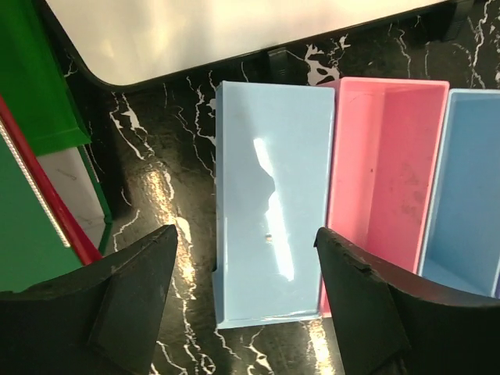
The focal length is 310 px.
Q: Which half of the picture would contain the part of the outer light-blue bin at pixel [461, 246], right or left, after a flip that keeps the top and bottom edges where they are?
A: left
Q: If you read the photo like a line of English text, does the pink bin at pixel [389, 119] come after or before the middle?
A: after
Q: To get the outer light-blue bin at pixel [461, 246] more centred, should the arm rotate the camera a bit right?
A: yes
